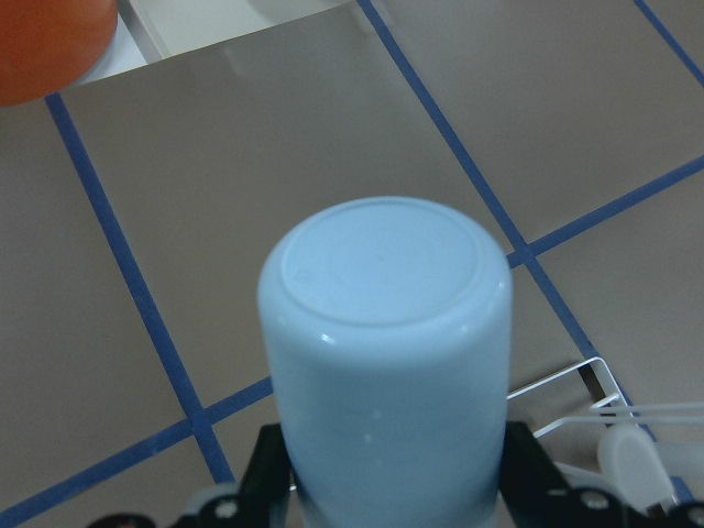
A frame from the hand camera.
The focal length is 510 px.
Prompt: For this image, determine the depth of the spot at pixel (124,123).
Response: 34.3 centimeters

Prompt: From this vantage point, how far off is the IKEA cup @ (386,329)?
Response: 9.4 centimeters

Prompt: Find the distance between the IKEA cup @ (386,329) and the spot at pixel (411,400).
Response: 1.5 centimeters

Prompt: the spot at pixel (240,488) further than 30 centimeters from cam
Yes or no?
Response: no

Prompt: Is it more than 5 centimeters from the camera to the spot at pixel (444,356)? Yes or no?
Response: yes

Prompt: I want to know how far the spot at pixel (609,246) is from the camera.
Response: 36.6 centimeters

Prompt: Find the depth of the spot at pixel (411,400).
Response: 9.8 centimeters

